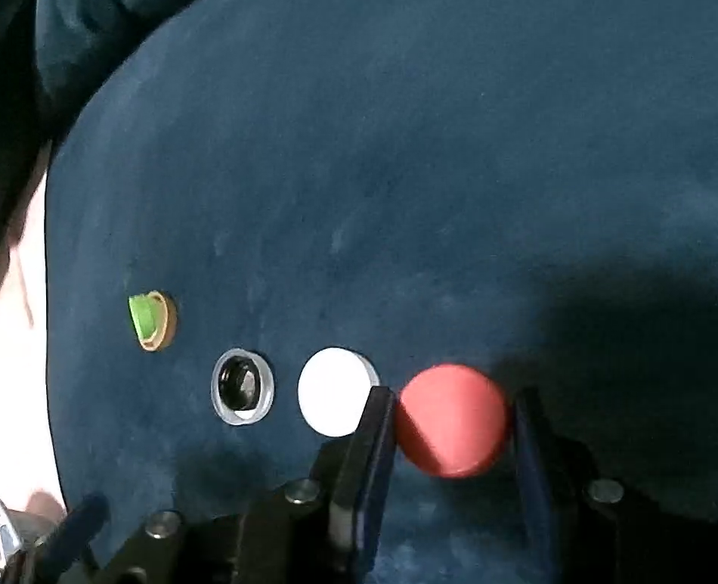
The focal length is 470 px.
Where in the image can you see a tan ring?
(153, 322)

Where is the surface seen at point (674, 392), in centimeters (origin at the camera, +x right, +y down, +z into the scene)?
(11.5, 3.8, 14.0)

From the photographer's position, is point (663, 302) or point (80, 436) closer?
point (663, 302)

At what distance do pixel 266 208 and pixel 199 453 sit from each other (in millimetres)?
158

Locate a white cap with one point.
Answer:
[334,390]

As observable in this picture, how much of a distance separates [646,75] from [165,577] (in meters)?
0.24

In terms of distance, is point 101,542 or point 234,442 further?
point 101,542

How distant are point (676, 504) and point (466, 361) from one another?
105mm

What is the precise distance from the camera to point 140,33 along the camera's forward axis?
43.7 cm

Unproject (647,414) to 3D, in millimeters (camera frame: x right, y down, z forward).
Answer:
(105, 46, 144)

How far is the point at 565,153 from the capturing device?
0.595ft

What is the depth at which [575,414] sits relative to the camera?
0.522ft

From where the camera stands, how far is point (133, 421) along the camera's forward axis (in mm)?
322

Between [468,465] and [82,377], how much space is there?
410 millimetres

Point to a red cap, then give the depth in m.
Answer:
(451, 428), 0.106 m

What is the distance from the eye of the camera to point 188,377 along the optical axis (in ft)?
0.95

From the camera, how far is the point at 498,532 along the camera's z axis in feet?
0.54

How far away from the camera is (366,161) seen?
0.789ft

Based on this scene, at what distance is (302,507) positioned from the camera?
3.04 inches

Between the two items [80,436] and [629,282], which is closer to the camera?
[629,282]
